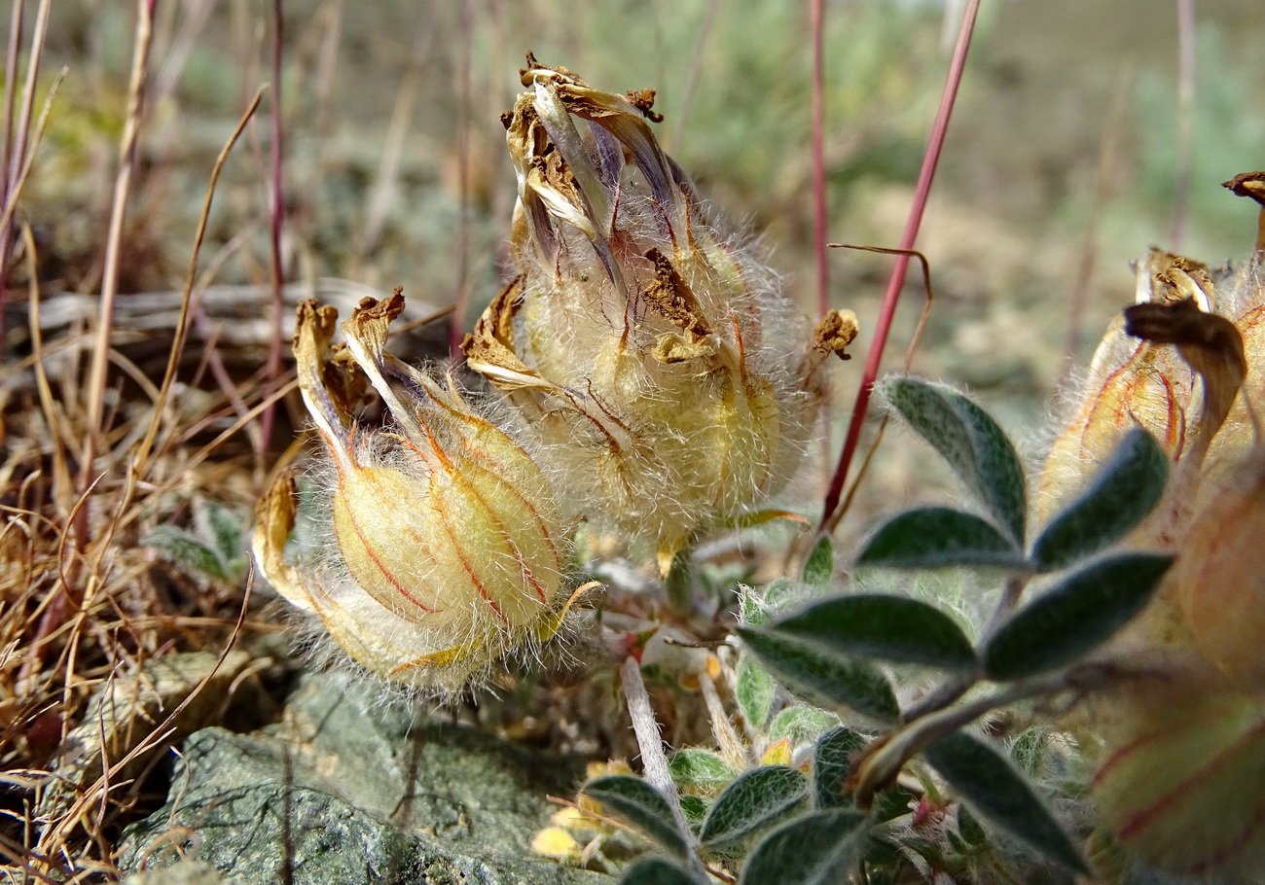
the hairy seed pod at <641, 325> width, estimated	2.2 centimetres
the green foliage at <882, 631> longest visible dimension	1.1 centimetres
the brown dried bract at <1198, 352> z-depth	6.9 centimetres
